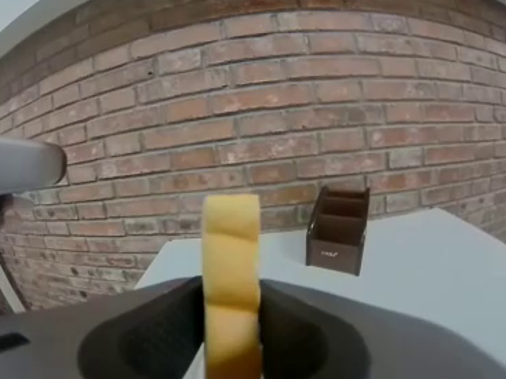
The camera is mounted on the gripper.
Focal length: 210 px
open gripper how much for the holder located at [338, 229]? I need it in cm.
10.3 cm.
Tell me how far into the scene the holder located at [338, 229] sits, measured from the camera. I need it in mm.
351 mm.
